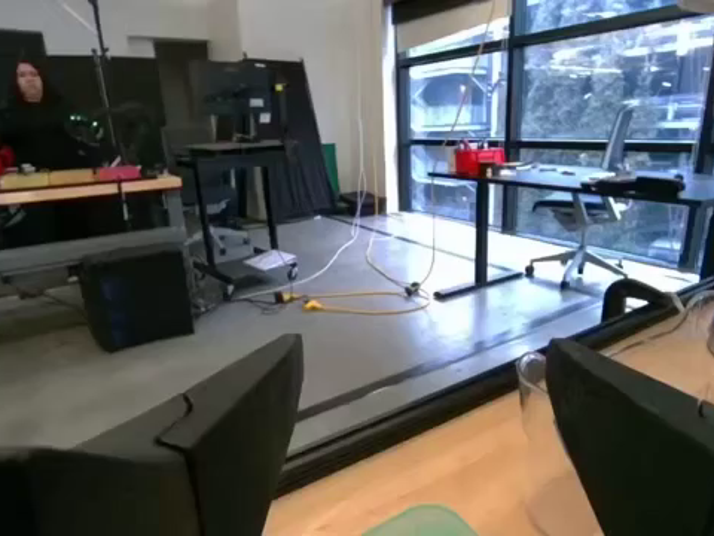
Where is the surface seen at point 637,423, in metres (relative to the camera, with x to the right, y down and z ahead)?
(0.043, 0.024, 0.071)

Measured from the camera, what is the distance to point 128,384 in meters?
2.203

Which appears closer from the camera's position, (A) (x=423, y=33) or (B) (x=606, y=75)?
(B) (x=606, y=75)

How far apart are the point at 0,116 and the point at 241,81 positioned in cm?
127.6

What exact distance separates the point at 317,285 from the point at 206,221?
85.7 centimetres

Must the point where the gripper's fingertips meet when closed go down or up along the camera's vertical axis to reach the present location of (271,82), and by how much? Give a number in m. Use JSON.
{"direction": "up", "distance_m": 1.218}

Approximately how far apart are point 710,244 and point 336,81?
4.096 metres

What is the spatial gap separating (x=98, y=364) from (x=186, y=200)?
128.7 centimetres

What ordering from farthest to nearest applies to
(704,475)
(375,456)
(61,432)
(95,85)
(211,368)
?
1. (95,85)
2. (211,368)
3. (61,432)
4. (375,456)
5. (704,475)

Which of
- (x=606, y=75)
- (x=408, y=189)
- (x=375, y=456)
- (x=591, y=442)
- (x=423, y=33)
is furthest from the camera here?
(x=408, y=189)

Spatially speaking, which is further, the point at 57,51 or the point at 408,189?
the point at 408,189

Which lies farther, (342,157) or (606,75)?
(342,157)

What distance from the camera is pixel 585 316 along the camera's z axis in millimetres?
2668

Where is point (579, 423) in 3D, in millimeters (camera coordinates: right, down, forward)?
(42, 29, 88)

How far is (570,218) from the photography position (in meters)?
3.040

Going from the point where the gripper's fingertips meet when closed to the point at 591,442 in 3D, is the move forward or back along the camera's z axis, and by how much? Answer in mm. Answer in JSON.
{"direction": "back", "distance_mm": 25}

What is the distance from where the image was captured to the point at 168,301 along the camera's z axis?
102.31 inches

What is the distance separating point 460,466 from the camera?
1.193ft

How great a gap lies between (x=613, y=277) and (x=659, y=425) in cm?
357.6

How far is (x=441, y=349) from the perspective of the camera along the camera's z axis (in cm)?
240.0

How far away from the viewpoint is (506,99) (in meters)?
4.090

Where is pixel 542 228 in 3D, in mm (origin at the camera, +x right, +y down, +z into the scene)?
(1608, -342, 4106)

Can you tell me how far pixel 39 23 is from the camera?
3.906 m

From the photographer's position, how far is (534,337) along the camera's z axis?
2448 mm

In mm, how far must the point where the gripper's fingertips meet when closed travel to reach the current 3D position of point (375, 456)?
301

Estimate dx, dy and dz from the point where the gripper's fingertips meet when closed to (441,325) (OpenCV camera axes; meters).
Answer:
(0.454, 0.298, 2.549)

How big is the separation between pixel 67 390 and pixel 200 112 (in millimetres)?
1751
